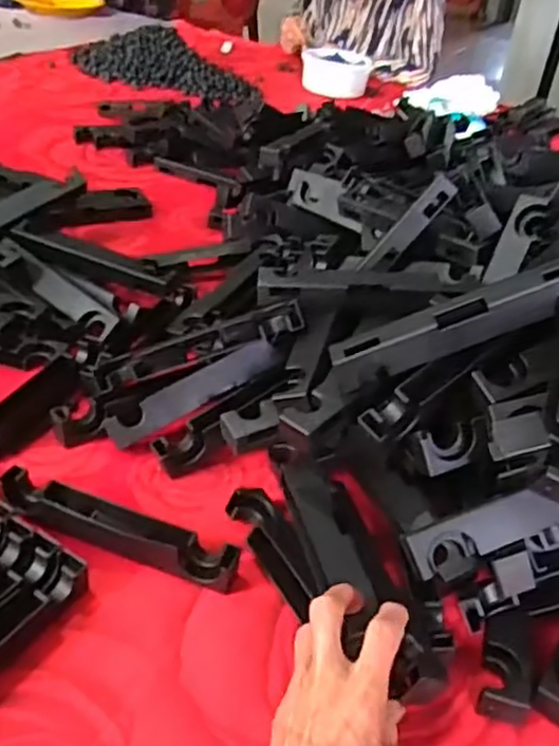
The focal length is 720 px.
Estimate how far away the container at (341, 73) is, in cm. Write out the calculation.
Opposite edges: (301, 68), (373, 68)
Real size ≈ 16.5 cm
Size in pixels = 373 − 301 = 72 px
Depth = focal length × real size / size in pixels = 720 × 16.5 / 72 = 165.0 cm
